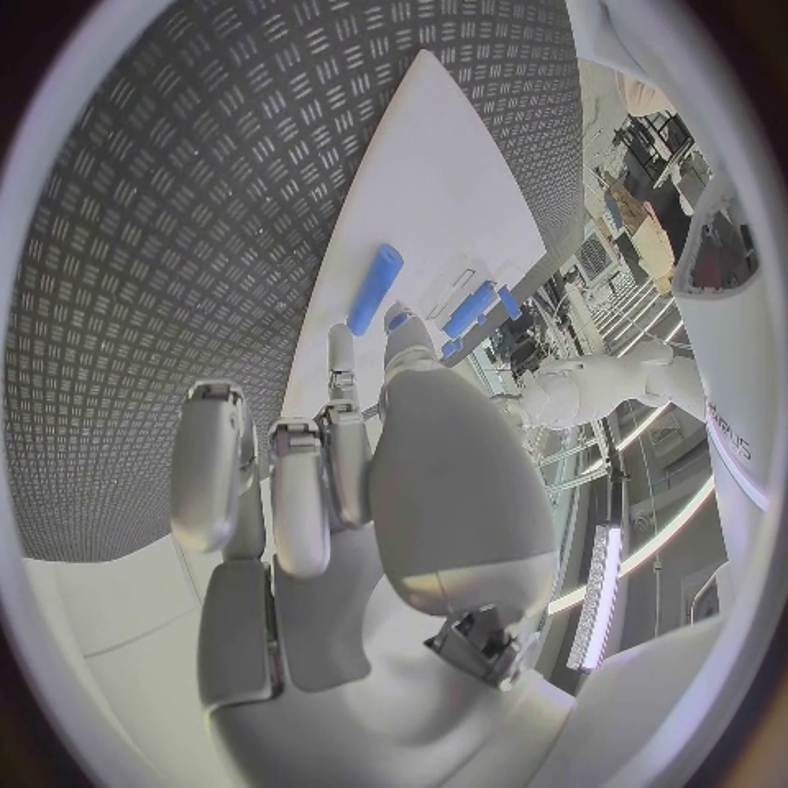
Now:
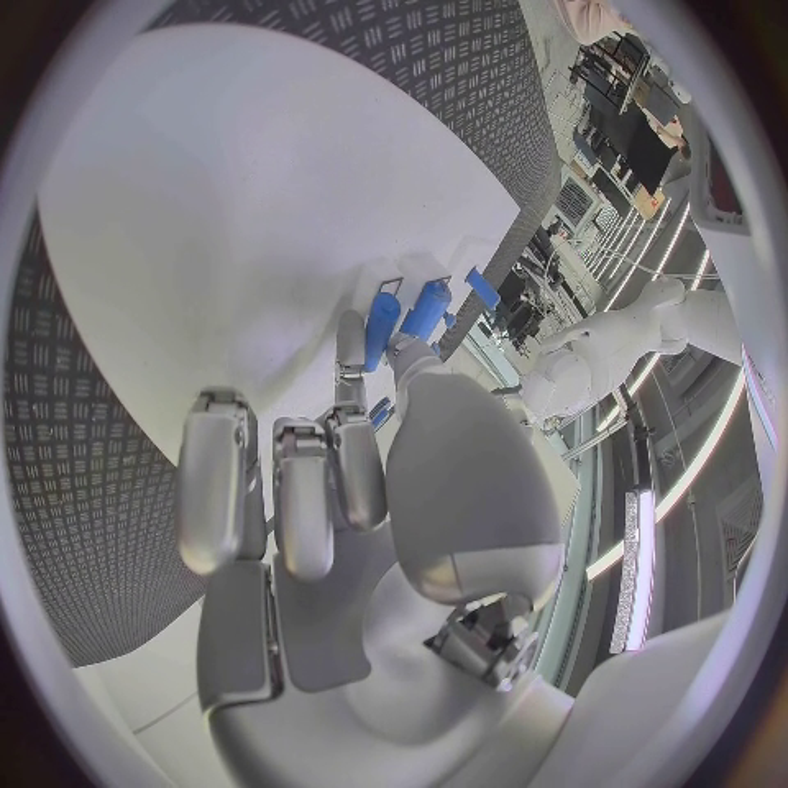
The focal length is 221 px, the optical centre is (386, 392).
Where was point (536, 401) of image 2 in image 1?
[532, 407]
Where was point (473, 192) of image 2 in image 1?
[520, 232]
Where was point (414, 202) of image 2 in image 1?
[491, 228]
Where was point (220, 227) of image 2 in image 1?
[426, 197]
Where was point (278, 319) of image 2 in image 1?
[413, 261]
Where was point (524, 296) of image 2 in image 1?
[531, 331]
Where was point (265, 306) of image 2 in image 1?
[413, 249]
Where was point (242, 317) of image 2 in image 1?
[402, 249]
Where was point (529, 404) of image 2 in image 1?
[526, 408]
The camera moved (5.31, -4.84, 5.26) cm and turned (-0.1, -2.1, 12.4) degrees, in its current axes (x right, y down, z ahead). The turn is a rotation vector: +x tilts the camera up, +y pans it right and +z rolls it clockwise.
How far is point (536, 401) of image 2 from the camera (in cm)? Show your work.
Match in image 1: (532, 407)
Lens distortion: too large to triangulate
Depth by eye: about 30.6 cm
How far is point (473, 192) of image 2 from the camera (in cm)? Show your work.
Match in image 1: (520, 232)
Lens distortion: too large to triangulate
Depth by eye: about 12.6 cm
